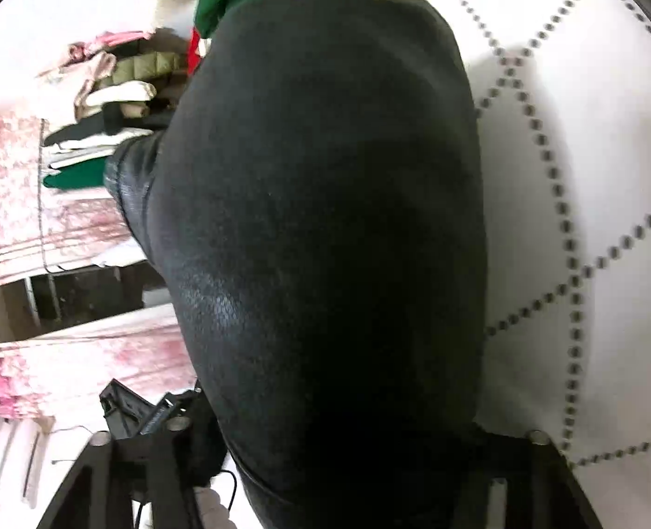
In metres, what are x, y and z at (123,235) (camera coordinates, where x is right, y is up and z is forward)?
(-1.278, 0.219, 1.495)

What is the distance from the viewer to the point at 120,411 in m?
0.192

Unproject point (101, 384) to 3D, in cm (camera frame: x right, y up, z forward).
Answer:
(-170.2, -85.9, 153.9)

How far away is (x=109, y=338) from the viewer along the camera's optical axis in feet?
5.176

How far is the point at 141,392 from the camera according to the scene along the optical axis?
1.730 meters

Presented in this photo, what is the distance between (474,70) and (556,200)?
4.6 centimetres

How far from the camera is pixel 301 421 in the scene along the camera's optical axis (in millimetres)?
64

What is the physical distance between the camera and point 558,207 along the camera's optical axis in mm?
56

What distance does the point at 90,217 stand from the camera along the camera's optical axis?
1.342 meters

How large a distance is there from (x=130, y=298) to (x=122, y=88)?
1.666 meters

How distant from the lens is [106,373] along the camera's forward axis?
156.9 centimetres

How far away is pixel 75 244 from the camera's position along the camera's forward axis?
129.9cm

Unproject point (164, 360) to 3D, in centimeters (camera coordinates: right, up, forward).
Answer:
(-120.6, -69.2, 181.3)

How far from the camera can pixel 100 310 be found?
180.6 centimetres
